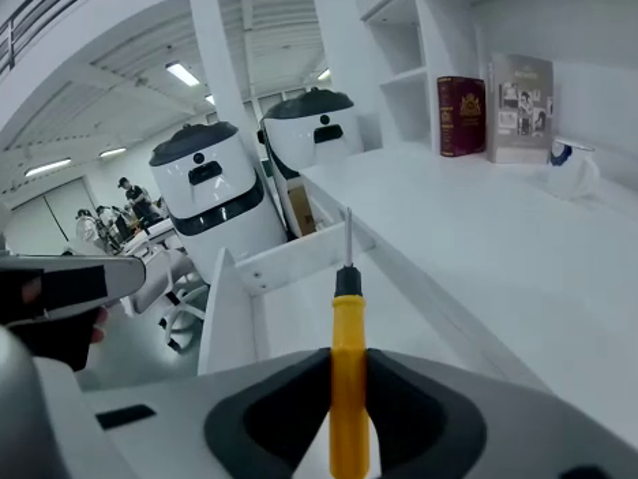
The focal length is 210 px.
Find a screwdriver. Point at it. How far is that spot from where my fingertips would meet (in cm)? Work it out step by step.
Where the fingertips would meet: pixel (335, 343), depth ≈ 10.7 cm
Screwdriver: pixel (348, 348), depth ≈ 10.4 cm
Ahead = object depth - fingertip depth = 10.4 - 10.7 = -0.3 cm
Right of the fingertips ≈ 0.7 cm
Down from the fingertips ≈ 0.2 cm
Distance = √(ahead² + right² + down²) = √((-0.3)² + 0.7² + 0.2²) = 0.8 cm
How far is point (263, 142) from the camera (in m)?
1.374
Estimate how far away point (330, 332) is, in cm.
30.8
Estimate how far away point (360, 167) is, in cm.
59.4
